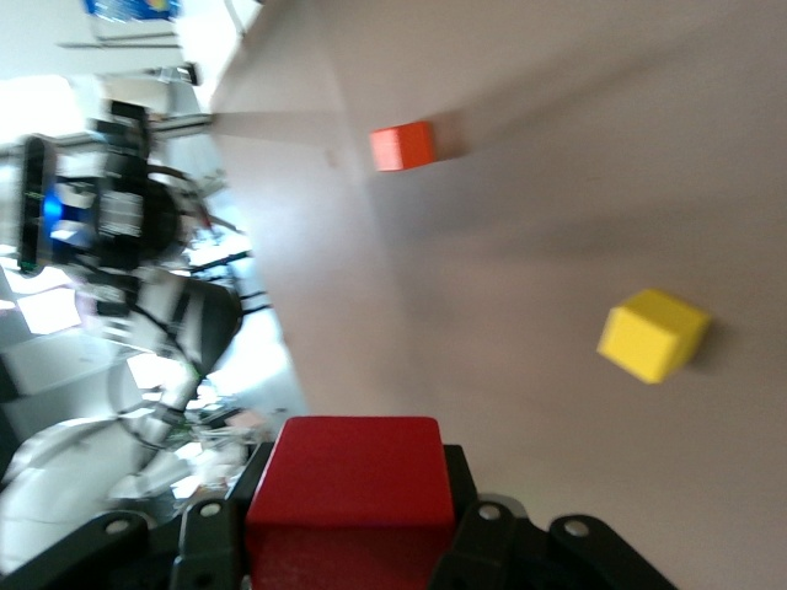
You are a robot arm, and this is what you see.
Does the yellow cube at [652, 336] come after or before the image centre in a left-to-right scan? after
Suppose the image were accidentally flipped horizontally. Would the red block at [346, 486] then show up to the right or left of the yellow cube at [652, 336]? right
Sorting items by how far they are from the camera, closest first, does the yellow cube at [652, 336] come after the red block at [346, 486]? yes
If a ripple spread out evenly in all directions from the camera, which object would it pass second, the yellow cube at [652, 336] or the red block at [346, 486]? the yellow cube
